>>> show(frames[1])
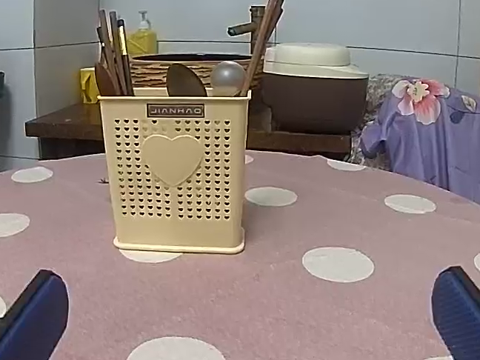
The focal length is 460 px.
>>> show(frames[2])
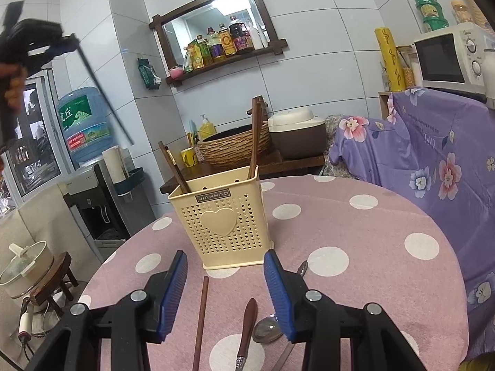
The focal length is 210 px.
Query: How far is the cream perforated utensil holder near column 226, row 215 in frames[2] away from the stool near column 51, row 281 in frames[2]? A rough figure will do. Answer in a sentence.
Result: Going straight from the cream perforated utensil holder near column 226, row 215 in frames[2] to the stool near column 51, row 281 in frames[2] covers 595 mm.
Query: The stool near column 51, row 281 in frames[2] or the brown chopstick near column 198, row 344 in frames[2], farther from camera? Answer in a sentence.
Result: Seen from the camera, of the stool near column 51, row 281 in frames[2] and the brown chopstick near column 198, row 344 in frames[2] the further one is the stool.
